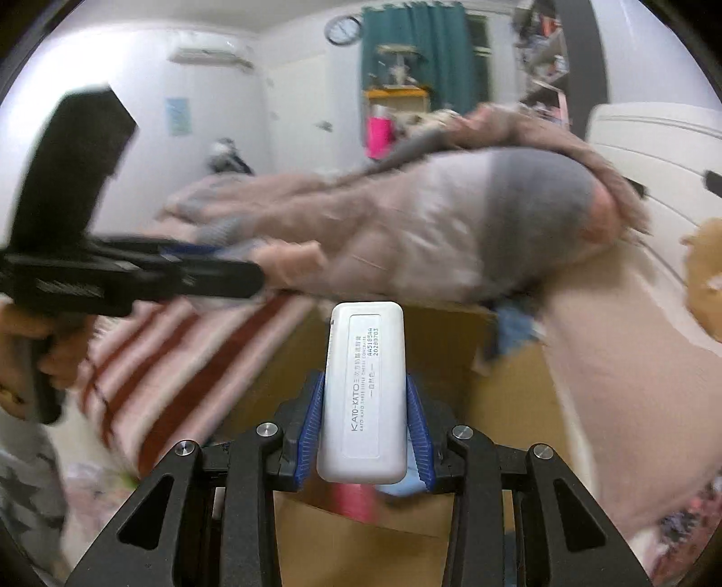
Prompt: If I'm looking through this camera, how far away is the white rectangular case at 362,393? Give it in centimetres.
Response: 10.6 cm.

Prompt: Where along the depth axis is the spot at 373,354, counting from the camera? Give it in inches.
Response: 4.6 in.

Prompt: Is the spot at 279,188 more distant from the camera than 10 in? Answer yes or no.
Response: Yes.

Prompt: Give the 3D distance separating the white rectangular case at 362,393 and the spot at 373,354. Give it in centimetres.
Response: 1.8 cm.

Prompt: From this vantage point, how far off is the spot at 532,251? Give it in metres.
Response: 0.410 m.

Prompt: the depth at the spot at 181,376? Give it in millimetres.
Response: 391 mm.

